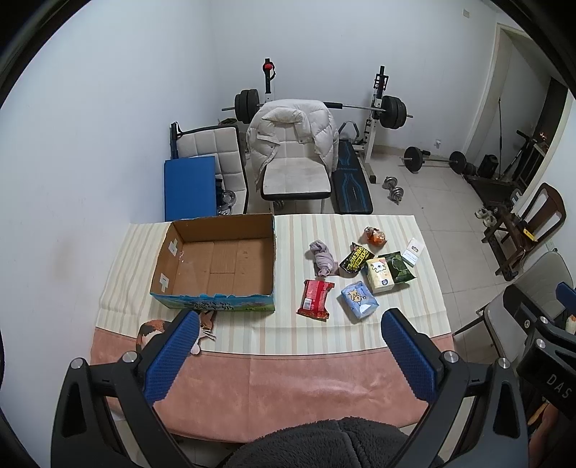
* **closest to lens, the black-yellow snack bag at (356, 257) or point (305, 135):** The black-yellow snack bag at (356, 257).
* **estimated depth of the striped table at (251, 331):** 54 centimeters.
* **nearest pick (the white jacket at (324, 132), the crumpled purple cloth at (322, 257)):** The crumpled purple cloth.
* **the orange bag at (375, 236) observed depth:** 66 centimeters.
